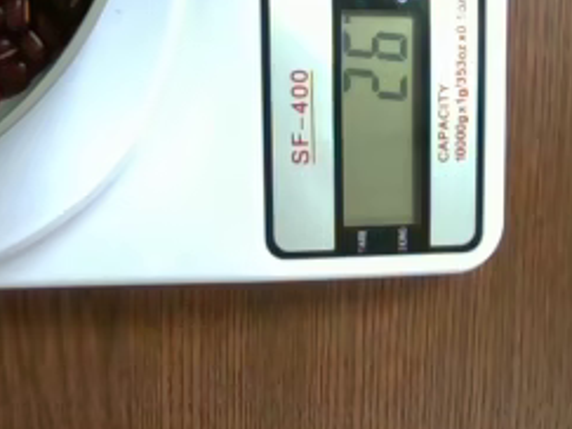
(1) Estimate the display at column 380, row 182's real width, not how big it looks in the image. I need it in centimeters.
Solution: 1.9
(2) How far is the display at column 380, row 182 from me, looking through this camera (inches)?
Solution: 7.5
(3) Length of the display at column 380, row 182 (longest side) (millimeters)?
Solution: 52
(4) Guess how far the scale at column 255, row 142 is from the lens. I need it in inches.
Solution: 7.3
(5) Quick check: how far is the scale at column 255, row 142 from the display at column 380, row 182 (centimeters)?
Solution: 3.3
